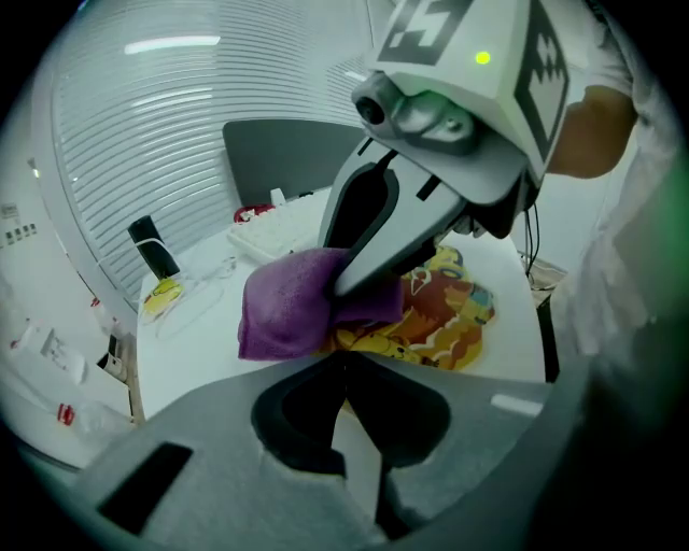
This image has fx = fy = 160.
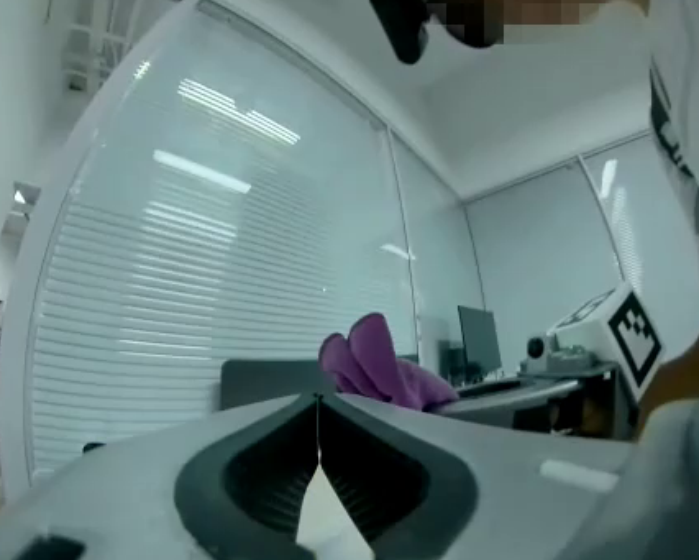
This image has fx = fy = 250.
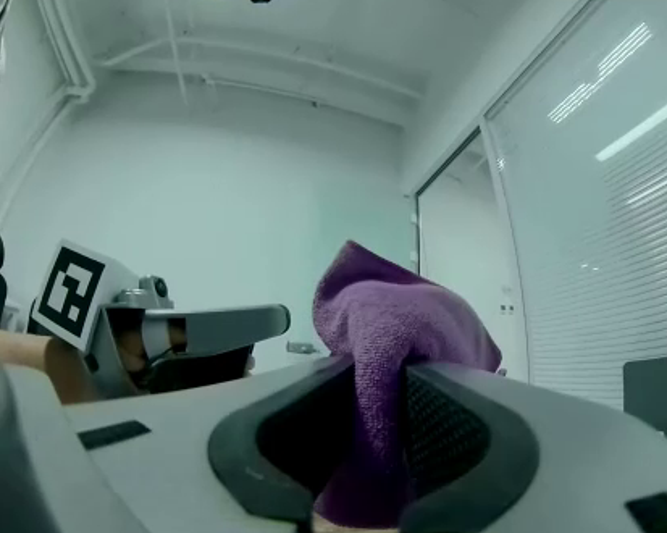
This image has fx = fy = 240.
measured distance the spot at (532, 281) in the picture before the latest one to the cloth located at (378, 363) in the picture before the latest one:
2.305 m
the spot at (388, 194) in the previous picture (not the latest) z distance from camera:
1.242 m
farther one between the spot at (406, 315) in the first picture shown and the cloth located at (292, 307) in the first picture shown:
the spot at (406, 315) in the first picture shown
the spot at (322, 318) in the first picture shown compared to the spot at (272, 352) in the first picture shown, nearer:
the spot at (272, 352) in the first picture shown
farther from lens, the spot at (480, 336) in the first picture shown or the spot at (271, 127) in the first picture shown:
the spot at (271, 127) in the first picture shown
